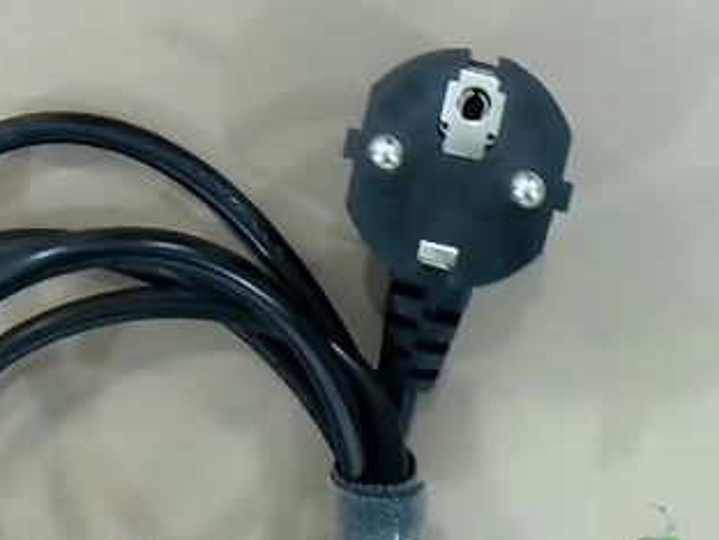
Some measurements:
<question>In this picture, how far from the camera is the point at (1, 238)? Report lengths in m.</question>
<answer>0.151 m.</answer>
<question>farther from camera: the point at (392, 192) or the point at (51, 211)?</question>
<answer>The point at (51, 211).</answer>
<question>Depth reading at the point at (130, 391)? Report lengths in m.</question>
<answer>0.163 m.</answer>
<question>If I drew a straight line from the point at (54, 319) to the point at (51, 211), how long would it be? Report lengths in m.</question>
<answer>0.022 m.</answer>
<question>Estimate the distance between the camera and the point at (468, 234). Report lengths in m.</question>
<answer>0.127 m.</answer>
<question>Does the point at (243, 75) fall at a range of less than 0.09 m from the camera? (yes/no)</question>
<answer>No.</answer>
